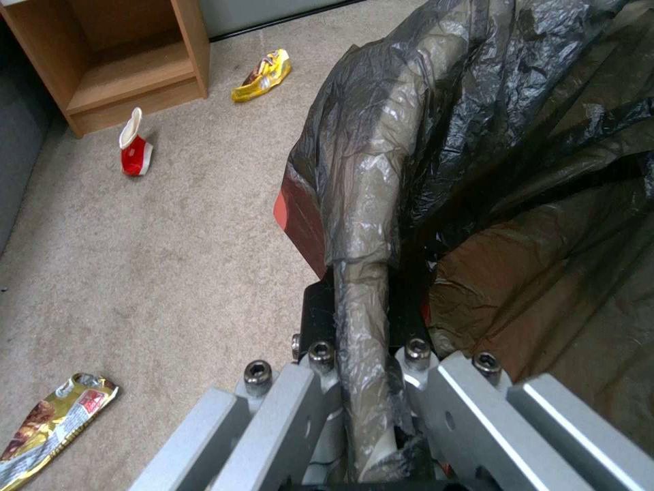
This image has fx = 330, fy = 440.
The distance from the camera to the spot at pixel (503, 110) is 14.2 centimetres.
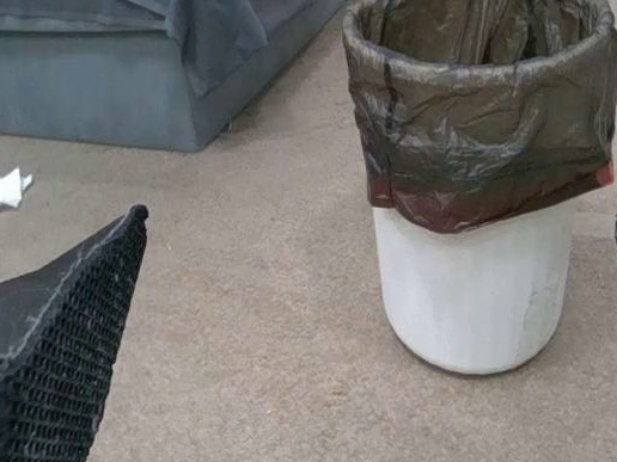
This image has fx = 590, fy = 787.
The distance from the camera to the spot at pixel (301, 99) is 116.0 centimetres.
